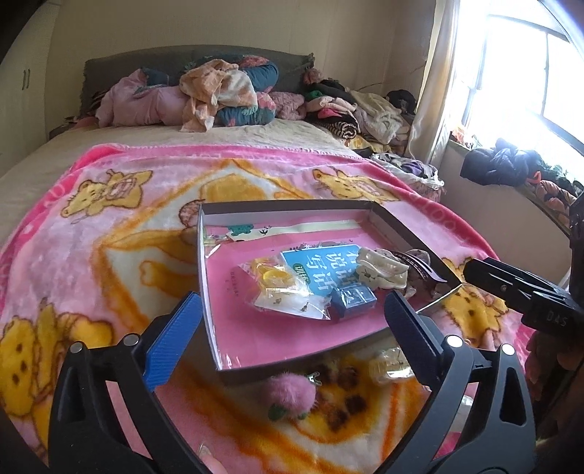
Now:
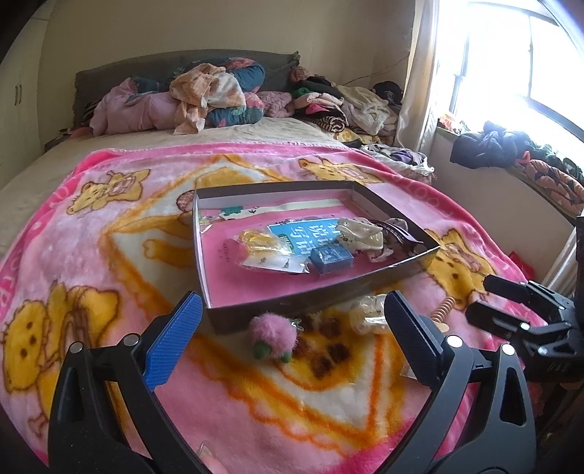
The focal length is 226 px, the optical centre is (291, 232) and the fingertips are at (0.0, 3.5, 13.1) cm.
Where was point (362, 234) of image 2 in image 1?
[386, 272]
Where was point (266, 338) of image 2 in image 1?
[285, 403]
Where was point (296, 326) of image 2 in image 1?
[314, 380]
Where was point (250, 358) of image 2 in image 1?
[264, 416]
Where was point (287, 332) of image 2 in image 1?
[307, 396]
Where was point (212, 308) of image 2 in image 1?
[222, 367]
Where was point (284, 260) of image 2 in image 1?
[302, 302]
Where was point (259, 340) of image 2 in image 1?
[277, 404]
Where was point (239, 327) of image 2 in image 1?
[251, 380]
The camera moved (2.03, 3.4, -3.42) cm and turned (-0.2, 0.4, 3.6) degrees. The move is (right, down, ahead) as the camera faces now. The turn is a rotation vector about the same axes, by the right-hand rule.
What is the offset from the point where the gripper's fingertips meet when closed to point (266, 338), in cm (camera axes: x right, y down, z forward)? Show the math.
Same point in image 1: (285, 403)
Lens distortion: too large to triangulate
Depth ≈ 15.0 cm
Right of the camera ≈ -1.8 cm
Down from the camera ≈ 7.7 cm
Offset = (right, down, depth) - fingertips = (-1.8, 7.7, 15.0) - (0.0, 3.5, 13.1) = (-1.8, 4.2, 1.9) cm
Between the fingers? no
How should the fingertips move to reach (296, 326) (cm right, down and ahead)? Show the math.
Same point in image 1: (314, 380)
Lens distortion: too large to triangulate
Depth ≈ 18.6 cm
Right of the camera ≈ 0.5 cm
Down from the camera ≈ 8.3 cm
Offset = (right, down, depth) - fingertips = (0.5, 8.3, 18.6) - (0.0, 3.5, 13.1) = (0.5, 4.8, 5.5) cm
Between the fingers? no
